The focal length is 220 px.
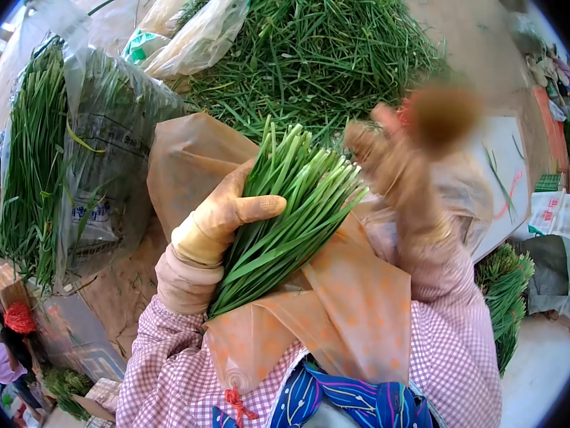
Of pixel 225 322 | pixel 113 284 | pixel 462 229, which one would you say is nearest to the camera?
pixel 225 322

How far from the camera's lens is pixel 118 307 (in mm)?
655

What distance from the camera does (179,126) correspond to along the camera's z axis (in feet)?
0.800

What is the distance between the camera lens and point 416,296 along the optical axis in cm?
28.2

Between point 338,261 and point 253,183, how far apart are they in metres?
0.136

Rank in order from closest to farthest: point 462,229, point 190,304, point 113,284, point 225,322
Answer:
point 225,322, point 190,304, point 462,229, point 113,284

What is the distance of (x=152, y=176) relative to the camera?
0.845ft

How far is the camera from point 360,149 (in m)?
0.276

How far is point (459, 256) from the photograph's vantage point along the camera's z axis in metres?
0.227

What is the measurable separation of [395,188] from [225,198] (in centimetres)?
20.8

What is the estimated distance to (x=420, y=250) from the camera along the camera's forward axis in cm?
25.1

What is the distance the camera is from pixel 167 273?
219 millimetres

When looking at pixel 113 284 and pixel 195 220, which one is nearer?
pixel 195 220

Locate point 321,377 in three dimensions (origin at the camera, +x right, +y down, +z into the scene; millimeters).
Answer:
(30, 124, 130)

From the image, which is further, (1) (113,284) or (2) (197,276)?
(1) (113,284)

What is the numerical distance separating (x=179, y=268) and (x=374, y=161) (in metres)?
0.279

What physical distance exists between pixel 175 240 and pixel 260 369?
163 mm

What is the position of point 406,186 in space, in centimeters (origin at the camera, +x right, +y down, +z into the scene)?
(15.2, -3.4, 24.1)

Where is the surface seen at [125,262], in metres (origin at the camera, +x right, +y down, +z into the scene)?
(-0.593, 0.181, 0.639)

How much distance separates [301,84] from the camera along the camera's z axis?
58.6 centimetres

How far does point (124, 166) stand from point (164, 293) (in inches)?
11.16

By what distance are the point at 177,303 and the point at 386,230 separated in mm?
370

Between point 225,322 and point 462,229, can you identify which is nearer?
point 225,322
